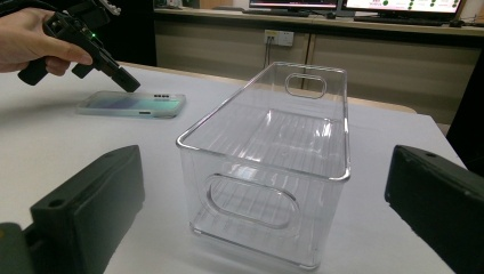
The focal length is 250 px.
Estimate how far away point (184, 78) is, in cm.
51.9
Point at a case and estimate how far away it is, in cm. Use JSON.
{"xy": [264, 150], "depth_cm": 28.2}
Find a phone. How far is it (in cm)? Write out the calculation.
Pixel: (107, 103)
Opposite edges: (81, 101), (183, 106)
Size in the image = √((183 - 81)² + (106 - 101)²) = 102 px
Physical size ≈ 15.1 cm
Distance = focal length × physical size / size in the image = 250 × 15.1 / 102 = 37.0 cm
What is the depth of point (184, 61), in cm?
172.3
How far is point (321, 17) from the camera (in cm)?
147.6
